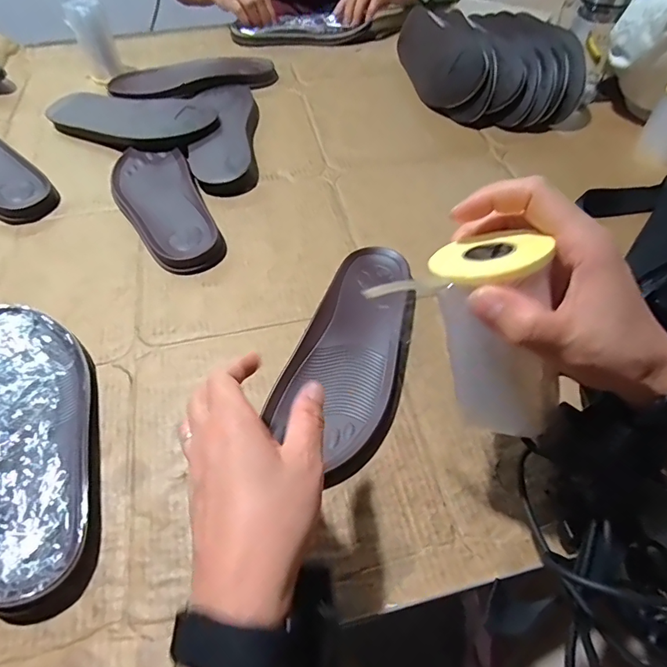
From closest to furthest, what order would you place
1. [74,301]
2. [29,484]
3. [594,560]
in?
1. [594,560]
2. [29,484]
3. [74,301]

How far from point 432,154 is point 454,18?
0.282m

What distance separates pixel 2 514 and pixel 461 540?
12.93 inches

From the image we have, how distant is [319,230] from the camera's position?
53.2cm

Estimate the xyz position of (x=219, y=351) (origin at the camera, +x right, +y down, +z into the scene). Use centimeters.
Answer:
(-10.6, 1.7, 42.4)

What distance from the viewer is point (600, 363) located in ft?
0.709

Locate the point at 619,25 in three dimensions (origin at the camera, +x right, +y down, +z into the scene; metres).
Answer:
(0.388, -0.418, 0.610)

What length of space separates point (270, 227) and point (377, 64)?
1.427 feet

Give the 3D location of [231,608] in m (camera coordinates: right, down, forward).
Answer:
(-0.043, 0.117, 0.190)

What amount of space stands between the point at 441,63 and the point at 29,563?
74.4 cm

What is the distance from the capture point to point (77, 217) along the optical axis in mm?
558

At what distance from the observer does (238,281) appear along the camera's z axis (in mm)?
481

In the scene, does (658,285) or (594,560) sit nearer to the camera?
(594,560)

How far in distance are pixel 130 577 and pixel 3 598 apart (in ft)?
0.240

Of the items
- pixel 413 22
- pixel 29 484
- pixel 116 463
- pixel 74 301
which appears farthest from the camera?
pixel 413 22

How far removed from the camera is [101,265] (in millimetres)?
502

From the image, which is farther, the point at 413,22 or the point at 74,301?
the point at 413,22

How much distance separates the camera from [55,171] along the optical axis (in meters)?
0.612

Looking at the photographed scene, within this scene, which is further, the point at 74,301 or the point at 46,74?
the point at 46,74

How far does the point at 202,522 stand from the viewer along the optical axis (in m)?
0.215

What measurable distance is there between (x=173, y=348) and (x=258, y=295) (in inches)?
3.87

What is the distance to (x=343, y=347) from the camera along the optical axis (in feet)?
1.348

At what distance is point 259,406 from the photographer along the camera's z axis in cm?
39.6
